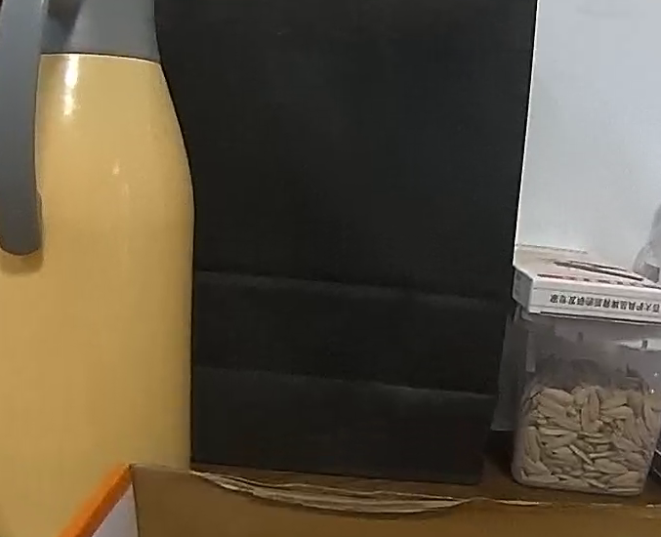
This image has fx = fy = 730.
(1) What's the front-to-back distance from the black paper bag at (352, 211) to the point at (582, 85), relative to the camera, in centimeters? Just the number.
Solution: 8.9
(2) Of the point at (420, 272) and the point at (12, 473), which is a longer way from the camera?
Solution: point at (420, 272)
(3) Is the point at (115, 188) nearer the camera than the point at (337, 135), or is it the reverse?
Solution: point at (115, 188)
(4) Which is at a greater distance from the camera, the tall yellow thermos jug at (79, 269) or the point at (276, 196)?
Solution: point at (276, 196)
